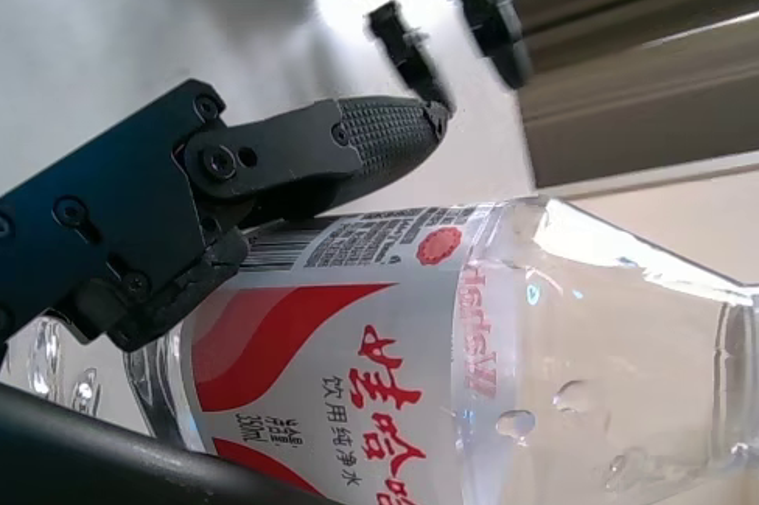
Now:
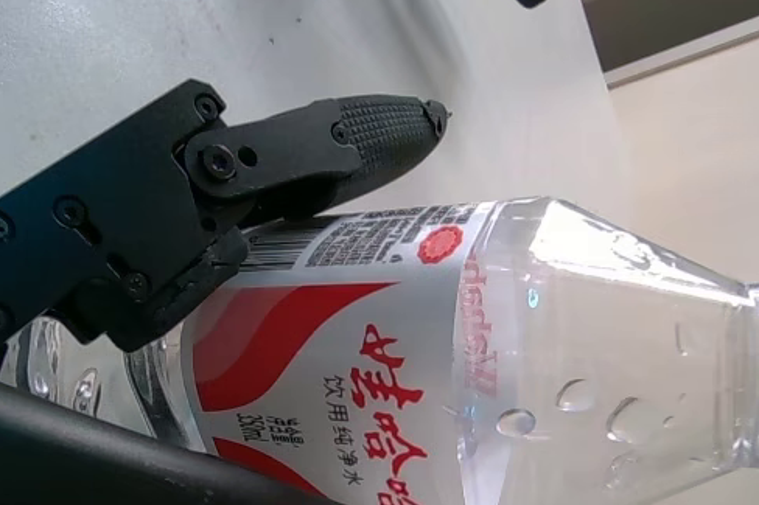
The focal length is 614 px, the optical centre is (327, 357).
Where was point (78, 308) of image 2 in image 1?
on the gripper
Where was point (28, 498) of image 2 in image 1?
on the gripper
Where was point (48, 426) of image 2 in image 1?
on the gripper
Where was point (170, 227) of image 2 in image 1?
on the gripper
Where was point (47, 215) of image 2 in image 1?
on the gripper
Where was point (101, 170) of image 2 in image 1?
on the gripper
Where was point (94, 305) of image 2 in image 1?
on the gripper
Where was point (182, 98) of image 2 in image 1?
on the gripper
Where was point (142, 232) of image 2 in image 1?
on the gripper
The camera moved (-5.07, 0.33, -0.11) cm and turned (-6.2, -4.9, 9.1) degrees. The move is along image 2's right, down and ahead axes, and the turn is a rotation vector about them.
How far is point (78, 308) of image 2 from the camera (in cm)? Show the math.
Match in image 1: it moves with the camera, so can't triangulate
Depth: about 8.1 cm
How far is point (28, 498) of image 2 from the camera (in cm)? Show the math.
Match in image 1: it moves with the camera, so can't triangulate
Depth: about 5.5 cm
